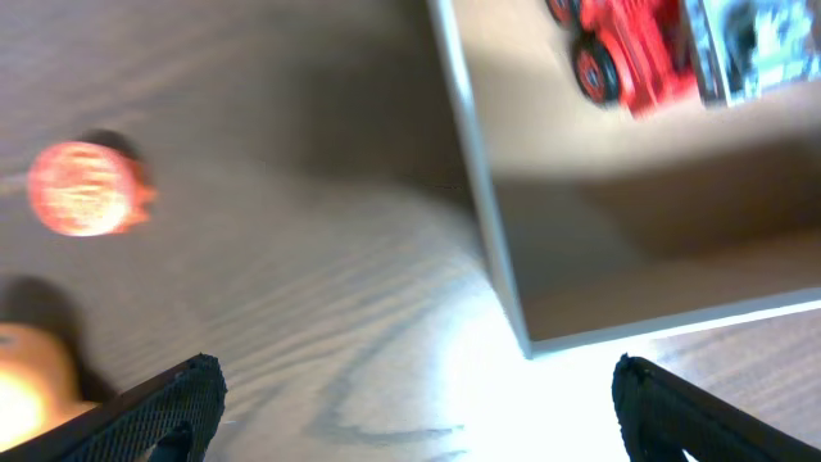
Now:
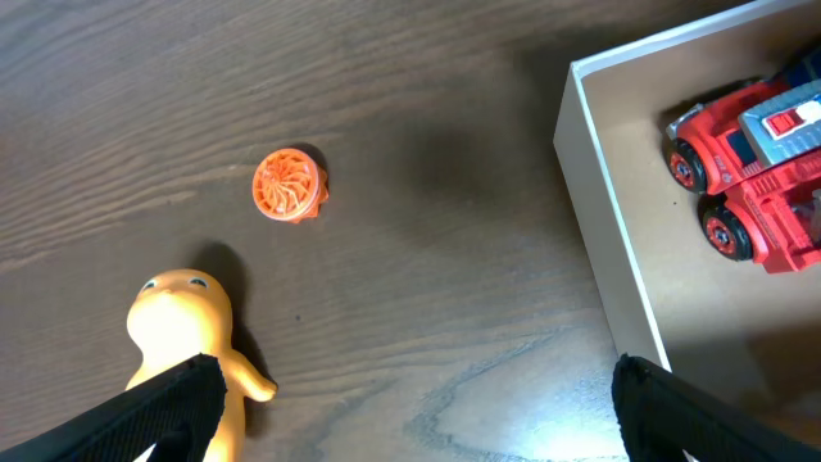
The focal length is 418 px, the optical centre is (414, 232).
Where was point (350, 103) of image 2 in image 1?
[147, 67]
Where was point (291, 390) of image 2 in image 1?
hidden
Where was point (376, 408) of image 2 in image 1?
[269, 419]
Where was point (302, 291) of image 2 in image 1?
[149, 311]
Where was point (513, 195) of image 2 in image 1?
[367, 148]
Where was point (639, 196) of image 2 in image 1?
[504, 124]
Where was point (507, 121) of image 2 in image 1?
[343, 58]
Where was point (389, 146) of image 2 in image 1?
[209, 115]
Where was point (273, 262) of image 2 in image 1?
[105, 284]
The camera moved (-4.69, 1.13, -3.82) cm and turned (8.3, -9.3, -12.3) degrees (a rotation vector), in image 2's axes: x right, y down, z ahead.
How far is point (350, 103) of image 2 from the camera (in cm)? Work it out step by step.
Same point in image 1: (147, 67)
Lens distortion: small
With the camera's turn undone = (147, 67) rotated by (-8.3, 9.3, 12.3) degrees = (273, 104)
Disparity in x = 273 - 350 = -77 px
Pixels from centre = 273 - 414 = -141 px
Depth = (focal length · move right - pixels from centre · move ahead) / disparity = (418 · (-4.69) - (-141) · (-3.82)) / (-77) = (-1960.42 - 538.62) / (-77) = -2499.04 / (-77) = 32.5 cm
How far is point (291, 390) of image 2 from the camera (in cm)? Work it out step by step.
Same point in image 1: hidden, so can't triangulate
Depth ≈ 29.6 cm
